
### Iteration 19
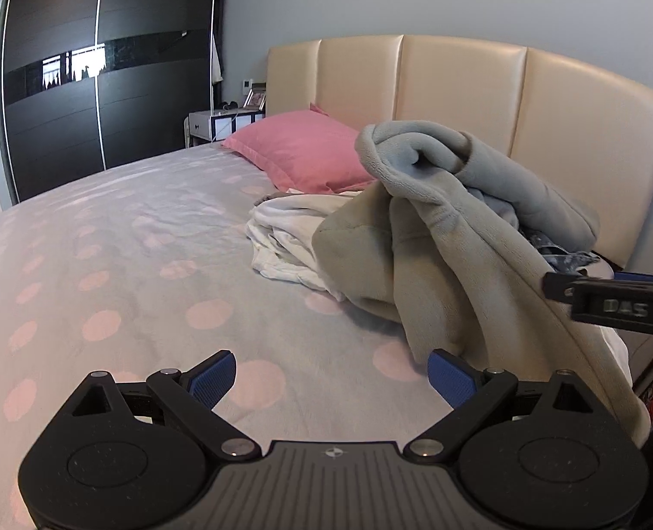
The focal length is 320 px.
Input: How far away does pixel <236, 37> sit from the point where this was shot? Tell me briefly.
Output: Approximately 184.9 cm.

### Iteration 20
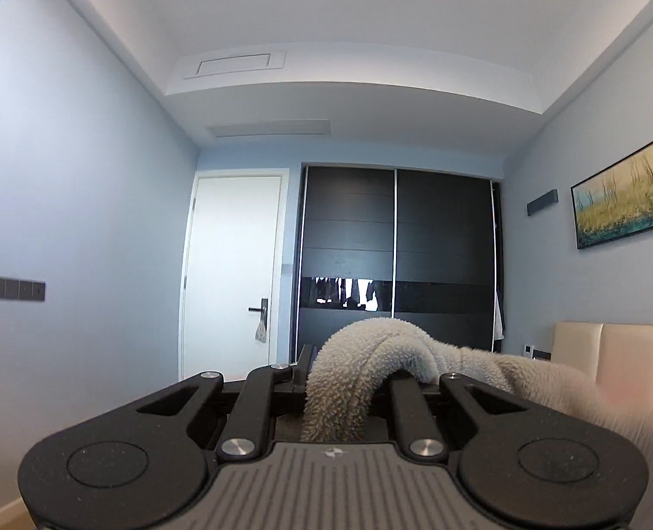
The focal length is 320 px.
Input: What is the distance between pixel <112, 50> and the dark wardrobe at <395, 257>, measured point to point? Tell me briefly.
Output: About 254.5 cm.

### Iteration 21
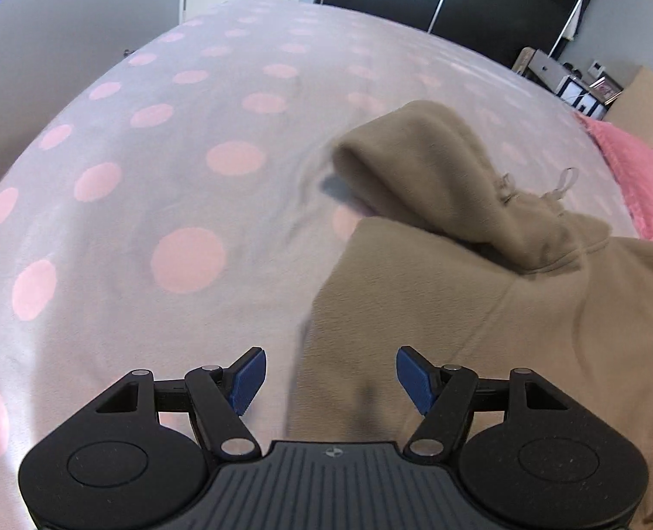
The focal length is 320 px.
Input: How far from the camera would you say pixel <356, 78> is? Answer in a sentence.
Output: I'd estimate 56.0 cm.
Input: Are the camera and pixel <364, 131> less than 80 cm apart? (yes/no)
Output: yes
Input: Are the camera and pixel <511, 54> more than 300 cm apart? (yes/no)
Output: no
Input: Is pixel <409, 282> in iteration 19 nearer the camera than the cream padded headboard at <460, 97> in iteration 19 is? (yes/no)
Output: yes
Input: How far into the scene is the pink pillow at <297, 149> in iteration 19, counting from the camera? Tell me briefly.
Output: 97.6 cm, roughly.

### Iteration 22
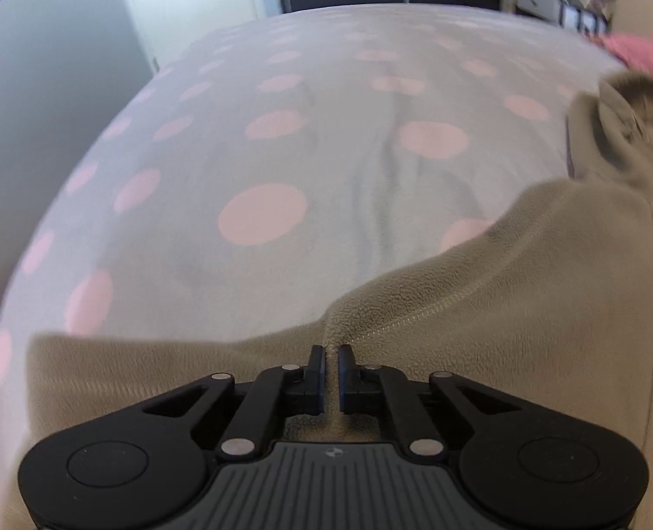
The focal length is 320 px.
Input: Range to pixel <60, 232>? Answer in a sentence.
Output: Its depth is about 30.1 cm.
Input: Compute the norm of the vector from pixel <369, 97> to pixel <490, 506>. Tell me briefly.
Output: Roughly 41.4 cm.
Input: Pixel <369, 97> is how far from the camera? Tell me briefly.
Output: Looks like 36.4 cm.

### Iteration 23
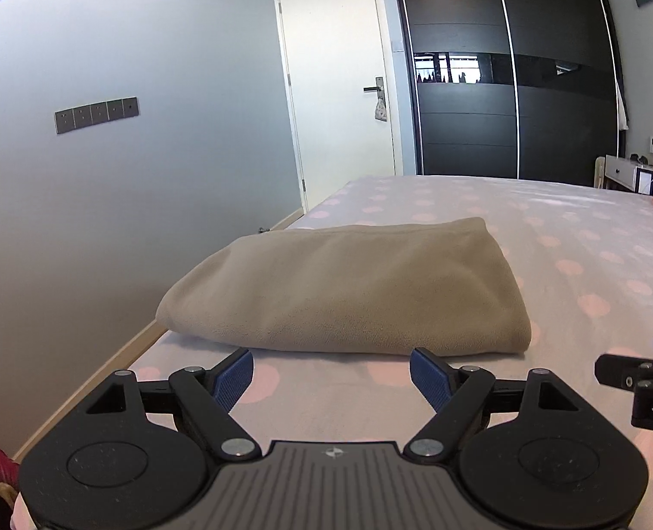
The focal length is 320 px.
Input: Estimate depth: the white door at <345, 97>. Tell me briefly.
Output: Maybe 230.0 cm.
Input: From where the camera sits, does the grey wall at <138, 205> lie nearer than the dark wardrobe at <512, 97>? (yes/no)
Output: yes
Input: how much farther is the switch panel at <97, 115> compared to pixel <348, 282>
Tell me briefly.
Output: 56.7 cm, approximately.
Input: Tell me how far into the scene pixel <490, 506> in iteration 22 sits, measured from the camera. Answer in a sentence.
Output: The camera is 4.1 cm from pixel <490, 506> in iteration 22.
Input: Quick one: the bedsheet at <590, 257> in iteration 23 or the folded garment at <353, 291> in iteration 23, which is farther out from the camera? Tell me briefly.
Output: The bedsheet, by depth.
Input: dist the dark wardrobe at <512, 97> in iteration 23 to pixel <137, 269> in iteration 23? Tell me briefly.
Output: 259.9 cm
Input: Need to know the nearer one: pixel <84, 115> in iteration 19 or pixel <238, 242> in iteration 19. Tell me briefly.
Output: Should be pixel <238, 242> in iteration 19.
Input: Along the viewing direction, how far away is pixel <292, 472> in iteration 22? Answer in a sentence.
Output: The depth is 5.5 cm.
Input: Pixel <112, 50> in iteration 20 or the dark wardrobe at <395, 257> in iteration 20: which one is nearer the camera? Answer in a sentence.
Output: The nearer one is pixel <112, 50> in iteration 20.
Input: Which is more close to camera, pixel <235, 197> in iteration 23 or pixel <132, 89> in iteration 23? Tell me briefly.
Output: Going with pixel <132, 89> in iteration 23.
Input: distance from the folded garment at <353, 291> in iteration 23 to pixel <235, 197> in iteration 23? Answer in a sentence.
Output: It comes to 171.5 cm.
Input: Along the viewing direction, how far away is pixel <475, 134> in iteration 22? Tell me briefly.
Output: Depth: 29.7 cm.
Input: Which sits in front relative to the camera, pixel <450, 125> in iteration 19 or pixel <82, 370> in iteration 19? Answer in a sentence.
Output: The nearer one is pixel <82, 370> in iteration 19.
